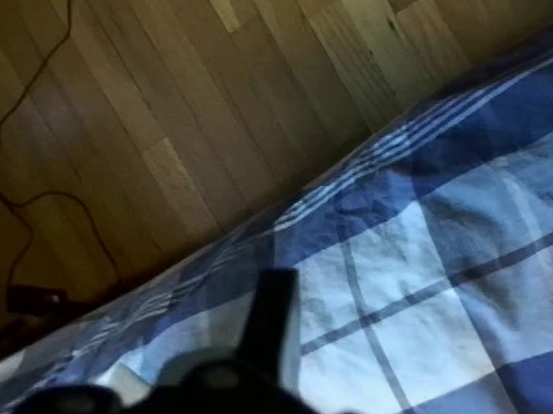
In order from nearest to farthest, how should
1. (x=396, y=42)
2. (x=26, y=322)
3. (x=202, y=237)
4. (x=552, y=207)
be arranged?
(x=552, y=207), (x=396, y=42), (x=202, y=237), (x=26, y=322)

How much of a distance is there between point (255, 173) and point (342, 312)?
780 mm

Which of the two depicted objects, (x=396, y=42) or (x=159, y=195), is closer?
(x=396, y=42)

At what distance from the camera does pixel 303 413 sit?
0.105 meters

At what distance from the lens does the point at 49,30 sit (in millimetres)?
1524

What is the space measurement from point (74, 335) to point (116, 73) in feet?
2.231

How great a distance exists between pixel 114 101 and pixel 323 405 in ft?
3.148

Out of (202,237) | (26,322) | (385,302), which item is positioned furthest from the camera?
(26,322)

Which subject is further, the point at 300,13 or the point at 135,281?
the point at 135,281

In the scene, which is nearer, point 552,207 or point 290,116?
point 552,207

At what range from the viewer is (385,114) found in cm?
134.1

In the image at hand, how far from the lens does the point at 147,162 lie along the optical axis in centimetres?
150.4

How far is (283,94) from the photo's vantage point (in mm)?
1395

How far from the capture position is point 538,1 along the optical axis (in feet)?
4.038

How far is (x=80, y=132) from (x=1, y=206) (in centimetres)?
23.0

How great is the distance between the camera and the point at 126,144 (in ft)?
4.961

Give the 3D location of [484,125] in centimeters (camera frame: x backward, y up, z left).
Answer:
(-65.2, 6.7, -17.0)

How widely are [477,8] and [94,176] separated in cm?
75.4

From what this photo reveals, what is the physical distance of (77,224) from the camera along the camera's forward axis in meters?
1.575

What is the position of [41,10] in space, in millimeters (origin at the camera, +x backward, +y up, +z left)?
(-1522, 355, 419)

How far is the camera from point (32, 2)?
1526mm

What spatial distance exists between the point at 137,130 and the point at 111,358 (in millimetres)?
734

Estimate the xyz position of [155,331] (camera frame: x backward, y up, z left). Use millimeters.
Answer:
(-812, -122, 117)
